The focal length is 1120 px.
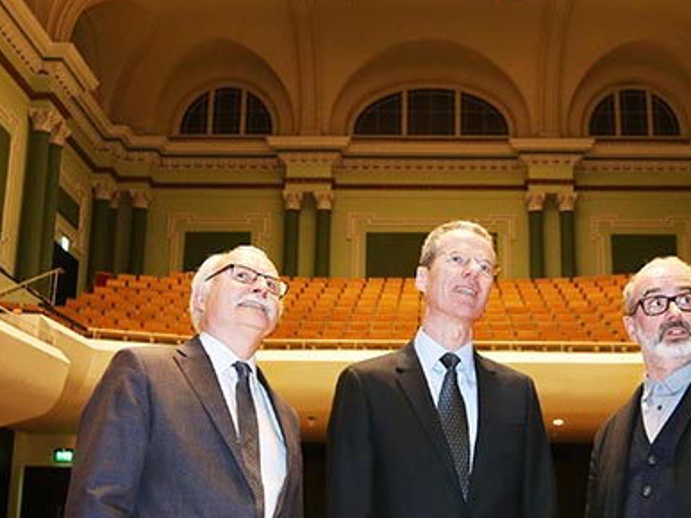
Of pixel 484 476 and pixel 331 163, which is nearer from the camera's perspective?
pixel 484 476

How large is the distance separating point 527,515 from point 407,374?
0.40 meters

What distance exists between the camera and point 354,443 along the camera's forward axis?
2399mm

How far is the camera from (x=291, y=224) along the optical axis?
20.9m

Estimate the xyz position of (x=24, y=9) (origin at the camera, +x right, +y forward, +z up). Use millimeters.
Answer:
(-4413, 15743, 3452)

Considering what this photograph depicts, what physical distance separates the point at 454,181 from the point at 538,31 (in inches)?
129

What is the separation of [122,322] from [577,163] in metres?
9.70

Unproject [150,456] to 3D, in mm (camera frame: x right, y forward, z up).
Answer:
(-406, 2414, -415)

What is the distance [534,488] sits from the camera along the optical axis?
2469mm

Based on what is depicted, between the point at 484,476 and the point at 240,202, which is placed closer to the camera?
the point at 484,476

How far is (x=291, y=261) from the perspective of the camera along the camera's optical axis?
20.7m

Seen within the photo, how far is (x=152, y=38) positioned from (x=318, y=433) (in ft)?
29.2

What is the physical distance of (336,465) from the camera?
7.87 ft

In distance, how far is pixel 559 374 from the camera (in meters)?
12.1

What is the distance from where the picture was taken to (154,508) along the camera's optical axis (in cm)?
238

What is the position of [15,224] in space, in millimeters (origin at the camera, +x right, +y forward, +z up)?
(-4720, 16507, 513)

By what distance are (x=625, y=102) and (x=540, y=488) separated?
19.9m

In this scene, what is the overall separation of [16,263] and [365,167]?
7.11 m

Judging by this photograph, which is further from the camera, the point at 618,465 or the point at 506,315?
the point at 506,315

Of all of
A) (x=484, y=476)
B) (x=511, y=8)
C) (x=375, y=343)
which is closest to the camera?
(x=484, y=476)

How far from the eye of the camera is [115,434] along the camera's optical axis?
7.69 feet

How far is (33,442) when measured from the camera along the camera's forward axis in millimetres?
15769

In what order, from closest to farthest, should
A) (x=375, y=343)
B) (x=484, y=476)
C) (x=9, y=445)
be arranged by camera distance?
(x=484, y=476), (x=375, y=343), (x=9, y=445)
